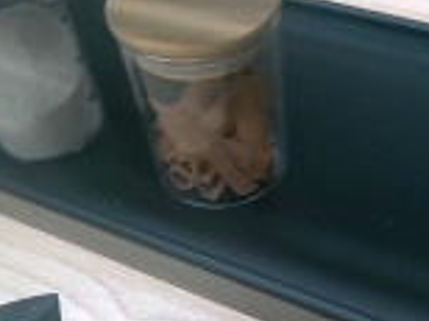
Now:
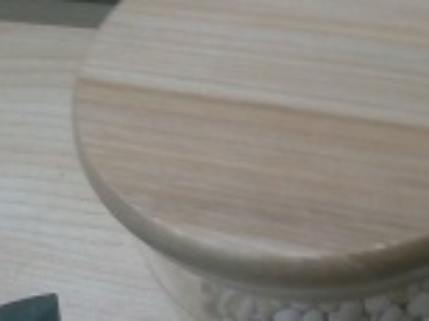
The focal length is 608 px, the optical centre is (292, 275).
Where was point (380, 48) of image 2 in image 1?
out of view
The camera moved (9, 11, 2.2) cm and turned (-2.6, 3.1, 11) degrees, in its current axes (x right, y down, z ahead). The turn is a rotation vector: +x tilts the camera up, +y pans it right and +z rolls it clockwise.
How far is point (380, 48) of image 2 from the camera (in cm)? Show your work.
In image 1: out of view, so can't triangulate
Depth ~ 7.8 cm
